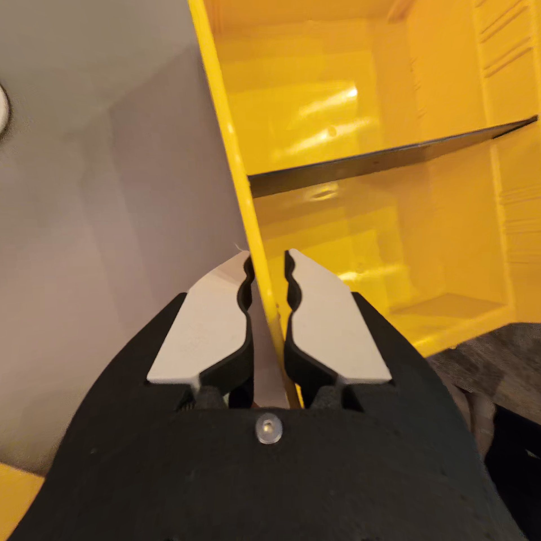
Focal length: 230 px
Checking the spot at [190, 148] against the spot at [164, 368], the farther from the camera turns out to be the spot at [190, 148].
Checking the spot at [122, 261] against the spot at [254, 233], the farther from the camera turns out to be the spot at [122, 261].
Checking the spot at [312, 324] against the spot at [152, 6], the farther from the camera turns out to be the spot at [152, 6].
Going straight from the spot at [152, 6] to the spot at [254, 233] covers 21.0 cm.
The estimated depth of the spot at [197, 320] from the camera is 8.0 cm.
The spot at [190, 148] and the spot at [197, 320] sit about 15.9 cm from each other.
